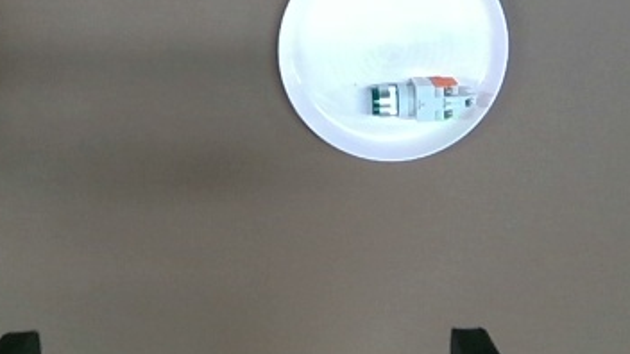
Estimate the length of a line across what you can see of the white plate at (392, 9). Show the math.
Real span ≈ 18.6 cm
Edge pixels: (280, 47), (507, 47)
Span in the image = 507 - 280 = 227 px
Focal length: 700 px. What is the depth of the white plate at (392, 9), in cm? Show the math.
Depth = focal length × real span / span in the image = 700 × 18.6 / 227 = 57.4 cm
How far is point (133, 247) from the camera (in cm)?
62.0
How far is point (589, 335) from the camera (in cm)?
62.2
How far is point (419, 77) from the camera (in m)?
0.578
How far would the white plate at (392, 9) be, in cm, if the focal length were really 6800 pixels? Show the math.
Depth = focal length × real span / span in the image = 6800 × 18.6 / 227 = 557.2 cm
